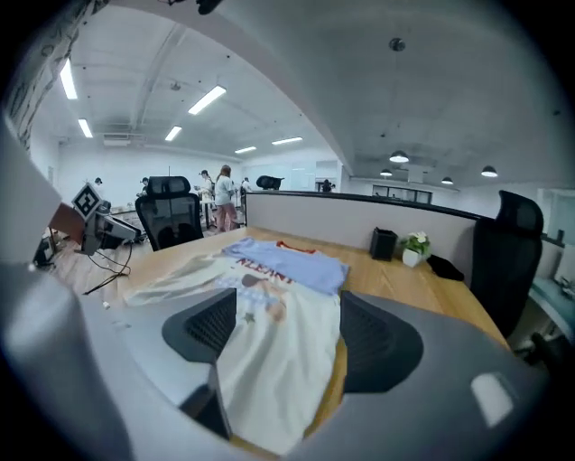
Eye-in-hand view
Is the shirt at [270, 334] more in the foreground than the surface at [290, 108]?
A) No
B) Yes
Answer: B
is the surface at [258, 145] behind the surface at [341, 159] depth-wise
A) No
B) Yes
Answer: B
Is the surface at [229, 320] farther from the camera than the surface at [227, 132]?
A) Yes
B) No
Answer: B
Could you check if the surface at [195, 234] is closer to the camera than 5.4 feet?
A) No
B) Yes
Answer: B
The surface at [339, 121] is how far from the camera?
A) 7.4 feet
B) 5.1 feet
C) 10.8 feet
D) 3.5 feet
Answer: A
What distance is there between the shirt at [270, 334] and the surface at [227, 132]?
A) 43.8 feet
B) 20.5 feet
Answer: B
